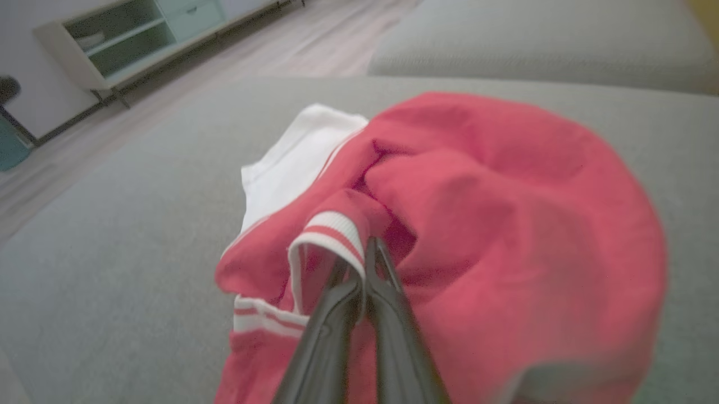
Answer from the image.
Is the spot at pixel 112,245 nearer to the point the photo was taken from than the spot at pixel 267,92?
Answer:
Yep.
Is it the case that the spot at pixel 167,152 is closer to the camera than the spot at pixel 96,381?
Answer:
Nope.
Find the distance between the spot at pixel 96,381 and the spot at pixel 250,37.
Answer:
About 273.3 cm.
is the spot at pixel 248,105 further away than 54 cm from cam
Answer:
Nope.
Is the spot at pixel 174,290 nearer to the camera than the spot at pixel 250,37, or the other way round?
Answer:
The spot at pixel 174,290.
